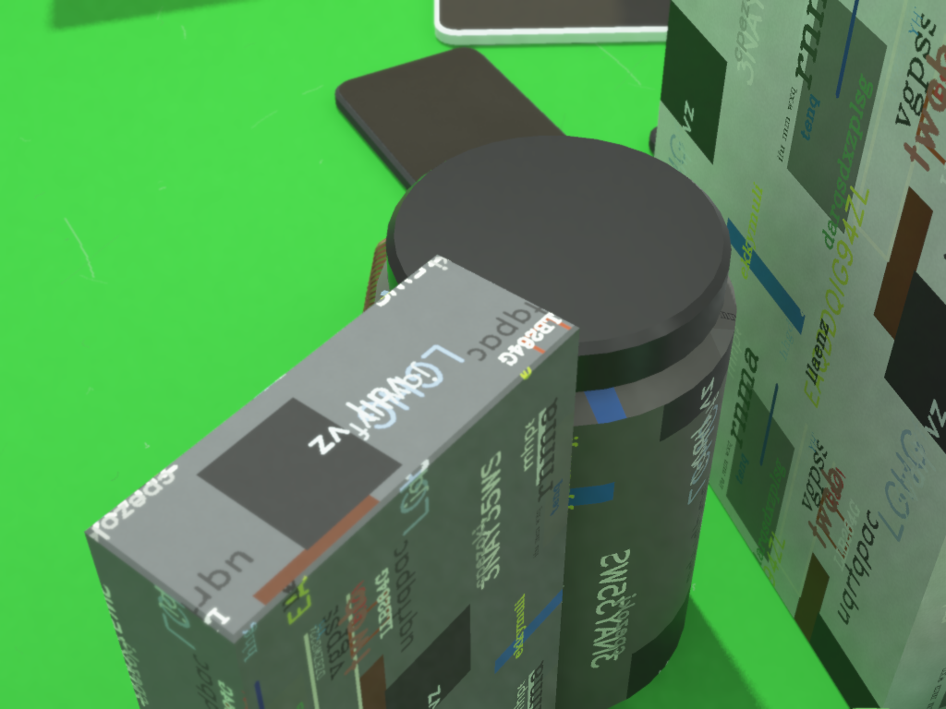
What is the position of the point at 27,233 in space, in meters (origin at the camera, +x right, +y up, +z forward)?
(-0.178, 0.048, 0.553)

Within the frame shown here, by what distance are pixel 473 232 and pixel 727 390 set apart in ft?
0.442

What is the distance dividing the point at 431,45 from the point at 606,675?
36.6 cm

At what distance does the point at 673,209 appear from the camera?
1.071ft

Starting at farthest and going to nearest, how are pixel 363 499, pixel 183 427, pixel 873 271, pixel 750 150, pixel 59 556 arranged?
pixel 183 427 > pixel 59 556 > pixel 750 150 > pixel 873 271 > pixel 363 499

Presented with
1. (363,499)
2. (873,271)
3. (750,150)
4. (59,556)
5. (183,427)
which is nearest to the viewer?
(363,499)

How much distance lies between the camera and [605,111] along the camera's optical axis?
61.3cm

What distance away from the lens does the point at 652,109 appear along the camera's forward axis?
2.013ft

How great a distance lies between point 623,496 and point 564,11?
0.388 metres

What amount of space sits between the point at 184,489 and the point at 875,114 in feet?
0.576

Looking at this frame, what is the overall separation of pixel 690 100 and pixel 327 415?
0.196 m

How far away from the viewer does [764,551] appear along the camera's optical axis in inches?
16.75

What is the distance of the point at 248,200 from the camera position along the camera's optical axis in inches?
22.34

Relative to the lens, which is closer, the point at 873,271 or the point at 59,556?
the point at 873,271

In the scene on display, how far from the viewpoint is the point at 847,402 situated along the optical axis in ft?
1.160

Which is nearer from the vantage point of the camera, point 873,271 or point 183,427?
point 873,271

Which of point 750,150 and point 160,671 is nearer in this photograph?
point 160,671

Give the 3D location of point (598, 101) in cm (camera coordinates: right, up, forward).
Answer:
(5.6, 11.3, 61.8)

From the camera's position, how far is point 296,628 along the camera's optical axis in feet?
0.744

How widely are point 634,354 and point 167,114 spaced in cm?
37.3

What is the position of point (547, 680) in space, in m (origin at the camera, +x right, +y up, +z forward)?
(0.018, -0.081, 0.342)

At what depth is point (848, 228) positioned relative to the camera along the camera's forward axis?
1.092 feet

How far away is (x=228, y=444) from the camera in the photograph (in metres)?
0.242
